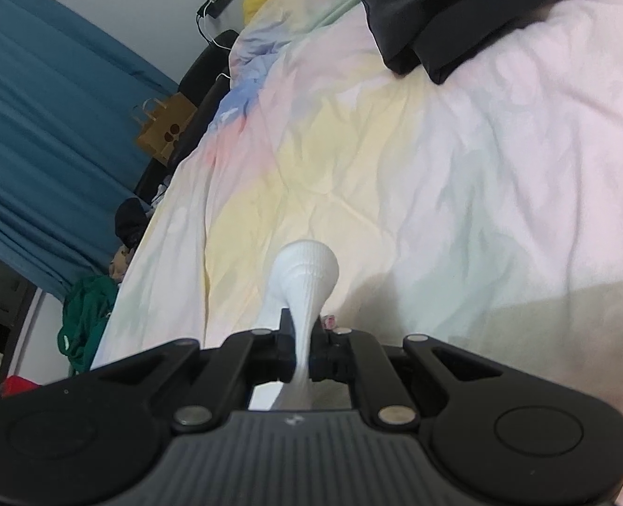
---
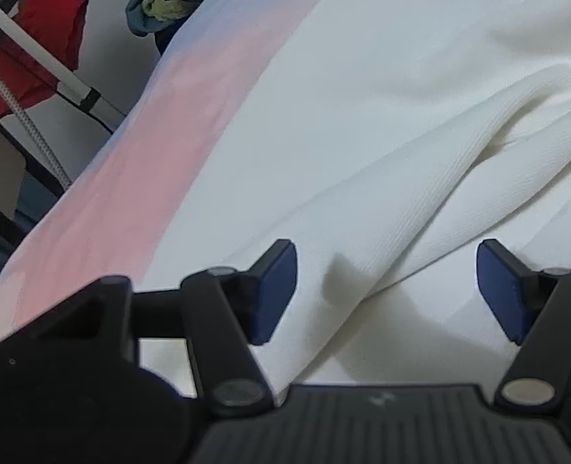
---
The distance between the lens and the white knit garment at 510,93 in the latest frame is 20 cm.
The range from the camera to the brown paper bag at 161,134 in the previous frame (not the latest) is 152 cm.
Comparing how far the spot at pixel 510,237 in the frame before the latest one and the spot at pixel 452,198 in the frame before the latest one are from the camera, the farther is the spot at pixel 452,198 in the frame before the latest one.
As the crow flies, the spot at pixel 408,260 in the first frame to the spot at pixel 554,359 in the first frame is 11 cm.
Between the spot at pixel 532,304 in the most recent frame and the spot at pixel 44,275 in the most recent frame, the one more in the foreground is the spot at pixel 532,304 in the most recent frame.
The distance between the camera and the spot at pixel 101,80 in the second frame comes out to 163 cm.
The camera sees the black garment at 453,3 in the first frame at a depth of 22 cm.
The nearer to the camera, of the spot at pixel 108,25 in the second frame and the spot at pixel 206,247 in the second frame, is the spot at pixel 206,247 in the second frame.
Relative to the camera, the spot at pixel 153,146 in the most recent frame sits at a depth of 47 cm.
